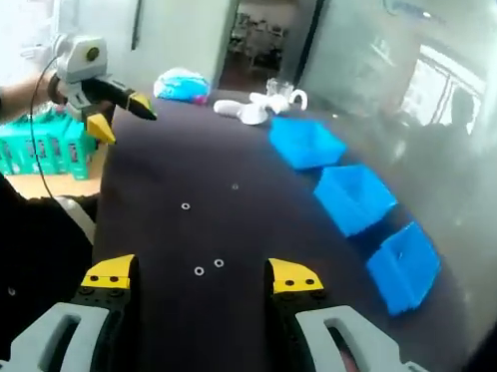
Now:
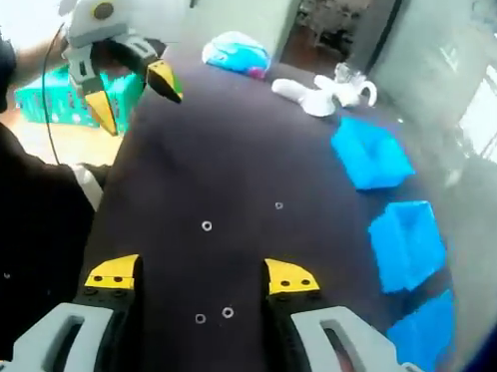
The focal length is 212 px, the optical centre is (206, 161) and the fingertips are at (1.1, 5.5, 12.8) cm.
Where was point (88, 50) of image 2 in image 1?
[79, 86]
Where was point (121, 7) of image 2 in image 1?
[102, 51]
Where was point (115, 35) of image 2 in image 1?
[98, 75]
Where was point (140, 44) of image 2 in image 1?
[117, 81]
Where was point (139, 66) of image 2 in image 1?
[121, 97]
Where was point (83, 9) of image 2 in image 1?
[79, 51]
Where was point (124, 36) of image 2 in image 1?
[104, 76]
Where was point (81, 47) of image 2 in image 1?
[74, 83]
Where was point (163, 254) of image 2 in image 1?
[154, 252]
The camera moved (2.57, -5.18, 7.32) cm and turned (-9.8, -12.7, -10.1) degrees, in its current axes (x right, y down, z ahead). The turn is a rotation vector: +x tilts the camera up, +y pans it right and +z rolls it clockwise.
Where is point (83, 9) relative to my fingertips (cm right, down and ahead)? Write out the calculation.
Same point in image 1: (79, 51)
Lens distortion: too large to triangulate
Depth ≈ 14.9 cm
Right of the camera ≈ -12.9 cm
Down from the camera ≈ -15.9 cm
Offset = (right, down, depth) − fingertips = (-12.9, -15.9, 14.9) − (1.1, 5.5, 12.8) = (-14.0, -21.4, 2.1) cm
Is that point where the fingertips would close? no
